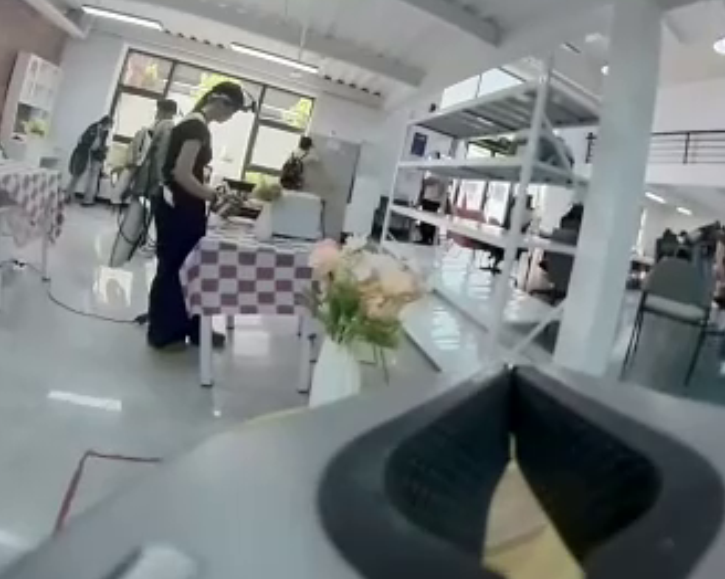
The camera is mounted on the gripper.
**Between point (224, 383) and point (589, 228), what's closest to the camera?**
point (589, 228)

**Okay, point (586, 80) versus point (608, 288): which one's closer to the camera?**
point (608, 288)

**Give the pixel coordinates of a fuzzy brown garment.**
No fuzzy brown garment visible

